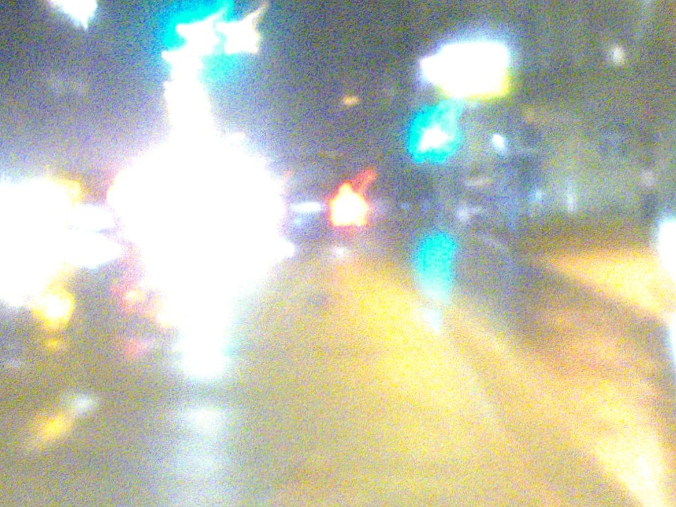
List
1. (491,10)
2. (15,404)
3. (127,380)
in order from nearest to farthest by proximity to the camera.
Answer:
(15,404), (127,380), (491,10)

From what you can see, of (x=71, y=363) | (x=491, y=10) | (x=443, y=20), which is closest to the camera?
(x=71, y=363)

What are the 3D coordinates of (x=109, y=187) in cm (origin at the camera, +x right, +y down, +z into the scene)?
(-484, -139, 5061)

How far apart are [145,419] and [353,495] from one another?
3143mm

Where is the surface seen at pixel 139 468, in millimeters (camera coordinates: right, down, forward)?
(-937, 1008, 11240)

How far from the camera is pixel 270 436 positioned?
1270 cm

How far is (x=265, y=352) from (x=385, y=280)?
4063 cm

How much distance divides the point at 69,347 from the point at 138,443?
556 cm

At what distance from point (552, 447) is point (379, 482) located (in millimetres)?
1809

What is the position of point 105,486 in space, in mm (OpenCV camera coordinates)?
(-1035, 1033, 10629)

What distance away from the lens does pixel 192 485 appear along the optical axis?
10636 mm

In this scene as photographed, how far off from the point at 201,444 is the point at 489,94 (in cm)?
4578

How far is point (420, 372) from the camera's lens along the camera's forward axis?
15.7 meters

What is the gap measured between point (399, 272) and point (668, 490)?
4747 cm

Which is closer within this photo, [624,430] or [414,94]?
[624,430]

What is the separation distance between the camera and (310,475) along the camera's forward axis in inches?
439

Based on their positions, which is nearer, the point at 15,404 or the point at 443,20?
the point at 15,404

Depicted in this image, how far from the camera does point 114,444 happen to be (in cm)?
1203

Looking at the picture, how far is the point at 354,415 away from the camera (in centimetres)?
1311

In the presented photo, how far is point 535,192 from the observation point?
189ft

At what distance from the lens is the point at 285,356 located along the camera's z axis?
57.2 ft

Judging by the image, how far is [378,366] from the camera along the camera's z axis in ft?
54.3
